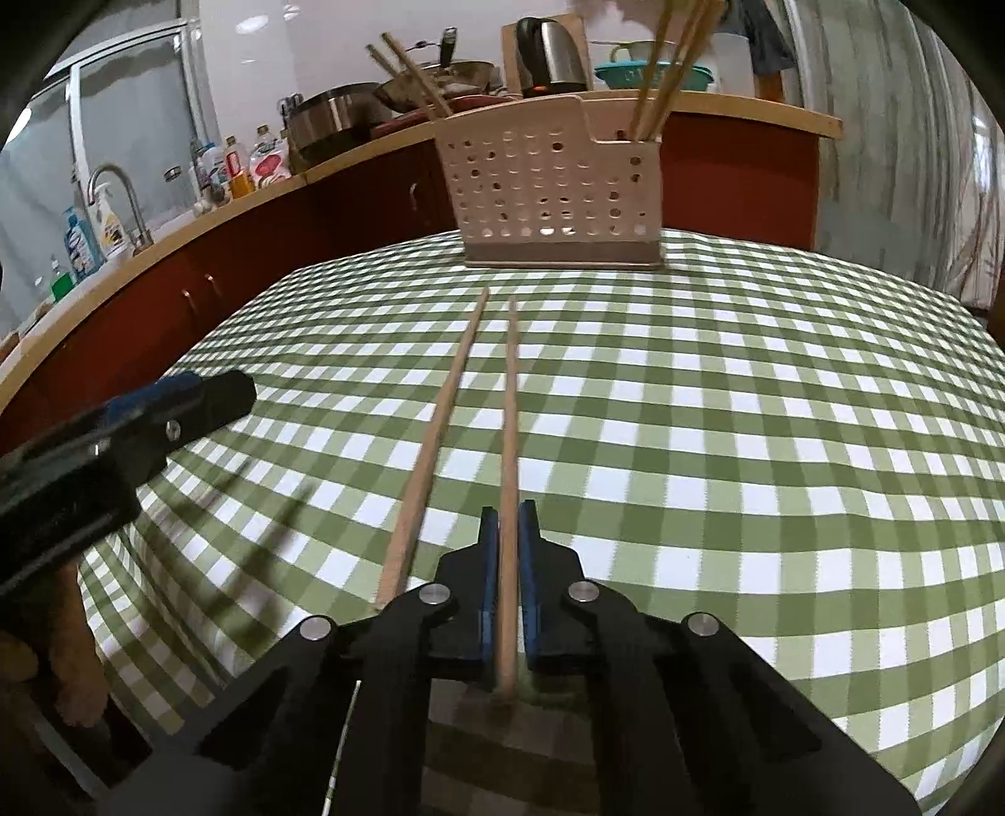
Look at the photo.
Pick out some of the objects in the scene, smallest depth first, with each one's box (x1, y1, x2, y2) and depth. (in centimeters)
1. beige plastic basket: [435, 94, 662, 269]; 25.6 cm
2. stainless steel pot: [288, 83, 393, 166]; 72.5 cm
3. orange sauce bottle: [225, 136, 254, 199]; 79.3 cm

